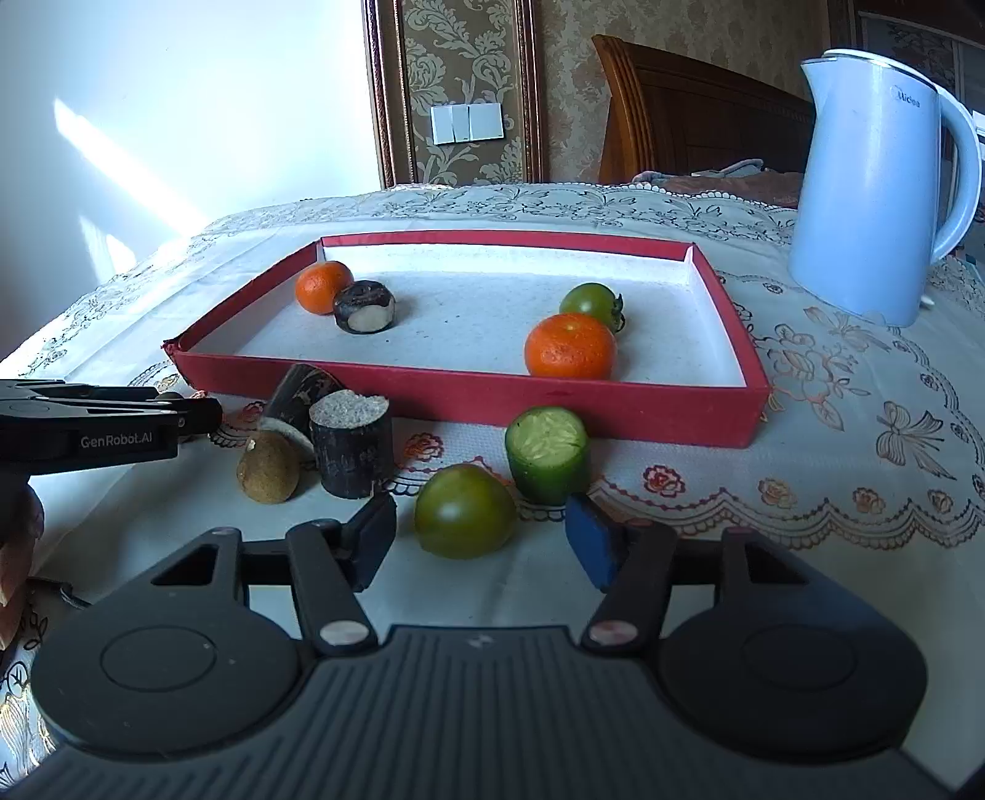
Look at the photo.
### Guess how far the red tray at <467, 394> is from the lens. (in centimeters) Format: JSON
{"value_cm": 19.7}

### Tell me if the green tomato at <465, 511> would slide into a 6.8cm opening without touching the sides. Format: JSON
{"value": true}

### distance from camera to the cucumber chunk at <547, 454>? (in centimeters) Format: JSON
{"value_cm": 15.9}

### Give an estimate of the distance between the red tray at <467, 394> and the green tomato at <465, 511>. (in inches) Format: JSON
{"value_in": 2.6}

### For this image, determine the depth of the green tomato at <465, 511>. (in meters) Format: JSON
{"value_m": 0.142}

